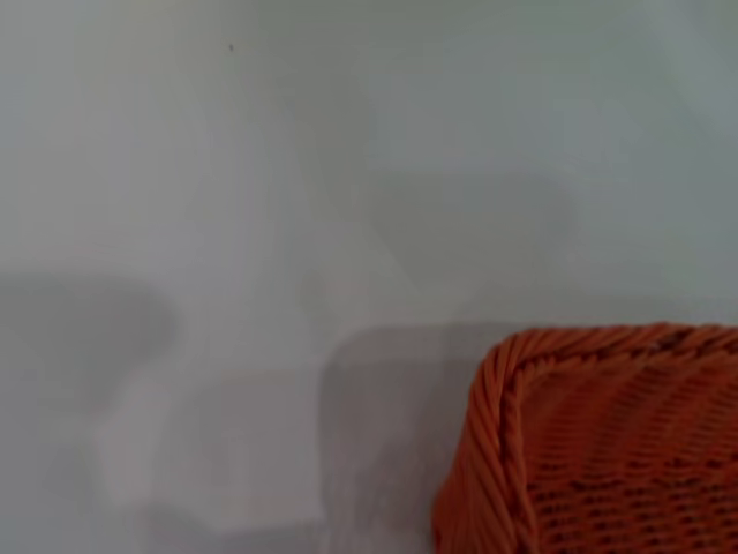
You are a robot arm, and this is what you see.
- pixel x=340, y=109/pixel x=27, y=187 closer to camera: Pixel x=27, y=187.
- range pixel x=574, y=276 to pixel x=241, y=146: 17.2 cm.
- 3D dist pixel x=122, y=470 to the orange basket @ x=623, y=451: 20.5 cm.
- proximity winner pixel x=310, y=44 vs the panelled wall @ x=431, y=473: Not in the image.
